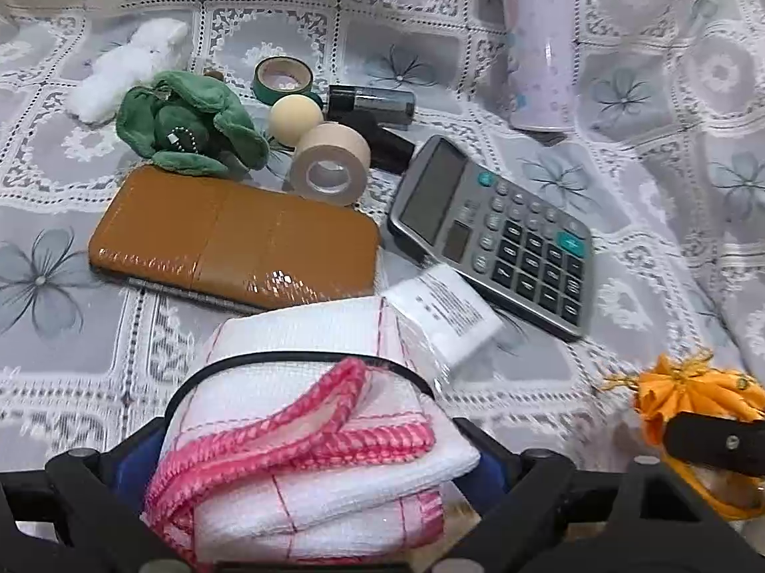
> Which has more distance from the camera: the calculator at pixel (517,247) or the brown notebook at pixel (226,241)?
That would be the calculator.
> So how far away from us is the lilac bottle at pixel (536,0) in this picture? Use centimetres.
Maybe 33.6 cm.
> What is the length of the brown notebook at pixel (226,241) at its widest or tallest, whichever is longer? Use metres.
My estimate is 0.148 m.
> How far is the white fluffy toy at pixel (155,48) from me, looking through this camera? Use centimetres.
Estimated at 32.1 cm.
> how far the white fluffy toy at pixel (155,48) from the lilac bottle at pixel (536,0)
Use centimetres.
About 31.9 cm, straight-line.
